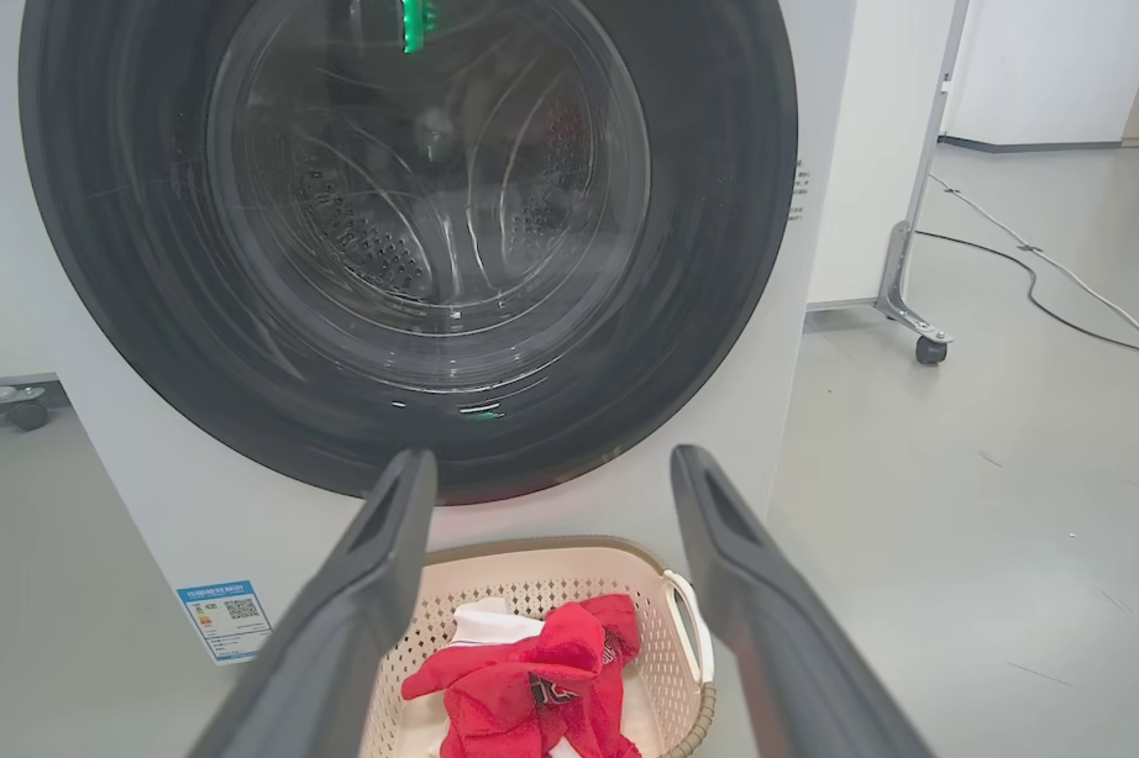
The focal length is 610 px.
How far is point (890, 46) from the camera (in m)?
0.940
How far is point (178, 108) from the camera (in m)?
0.355
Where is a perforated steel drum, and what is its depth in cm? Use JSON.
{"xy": [395, 247], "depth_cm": 46.6}
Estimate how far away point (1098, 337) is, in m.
1.180
